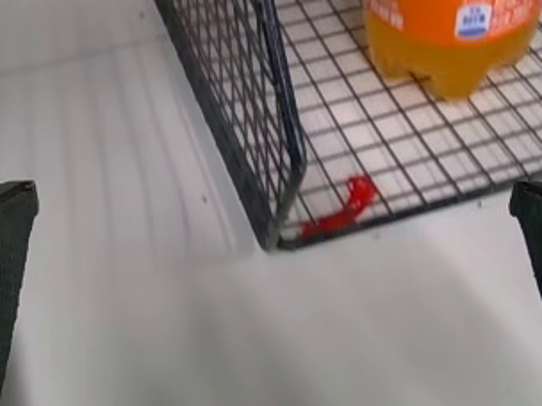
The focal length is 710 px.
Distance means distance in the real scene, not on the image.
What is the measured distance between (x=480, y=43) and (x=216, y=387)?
143 mm

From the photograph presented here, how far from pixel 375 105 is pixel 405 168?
0.032m

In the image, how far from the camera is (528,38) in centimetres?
25.5

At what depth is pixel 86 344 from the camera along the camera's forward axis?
0.208 metres

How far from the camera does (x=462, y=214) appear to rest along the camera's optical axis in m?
0.239

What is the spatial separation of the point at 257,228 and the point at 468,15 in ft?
0.323

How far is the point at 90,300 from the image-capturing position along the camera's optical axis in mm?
217

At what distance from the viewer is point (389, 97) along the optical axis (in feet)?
0.896

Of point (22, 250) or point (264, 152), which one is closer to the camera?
point (22, 250)

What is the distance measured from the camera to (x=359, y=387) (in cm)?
20.2

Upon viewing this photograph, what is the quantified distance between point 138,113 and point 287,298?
0.322ft

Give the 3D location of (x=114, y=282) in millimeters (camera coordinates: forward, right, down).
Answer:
(221, -49, 25)

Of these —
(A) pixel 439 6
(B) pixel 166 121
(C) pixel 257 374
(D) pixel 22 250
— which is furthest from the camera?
(B) pixel 166 121

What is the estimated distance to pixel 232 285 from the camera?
0.221 metres

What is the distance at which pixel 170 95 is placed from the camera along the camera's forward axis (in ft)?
0.899

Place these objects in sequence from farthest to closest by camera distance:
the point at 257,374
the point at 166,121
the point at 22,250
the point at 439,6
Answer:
the point at 166,121
the point at 439,6
the point at 257,374
the point at 22,250

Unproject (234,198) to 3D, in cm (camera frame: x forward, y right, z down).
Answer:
(24.1, -1.3, -0.2)

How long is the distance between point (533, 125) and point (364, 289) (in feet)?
0.316

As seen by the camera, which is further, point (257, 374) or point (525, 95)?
point (525, 95)

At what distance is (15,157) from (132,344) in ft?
0.299

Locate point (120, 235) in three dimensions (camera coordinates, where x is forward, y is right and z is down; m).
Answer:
(0.232, -0.050, 0.011)

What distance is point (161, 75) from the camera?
0.922 feet

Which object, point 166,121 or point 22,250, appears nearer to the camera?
point 22,250
